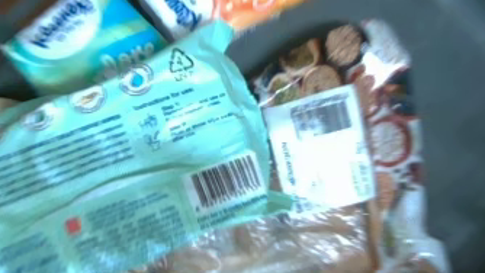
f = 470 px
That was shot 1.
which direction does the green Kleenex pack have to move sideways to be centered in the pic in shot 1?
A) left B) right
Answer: B)
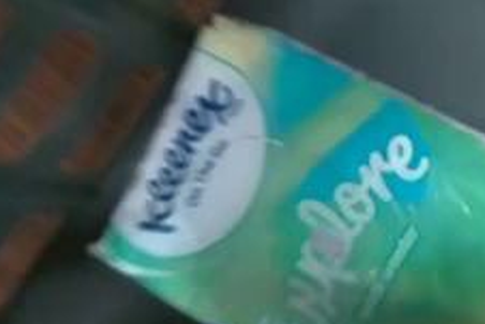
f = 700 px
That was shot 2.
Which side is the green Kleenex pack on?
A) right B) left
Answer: A)
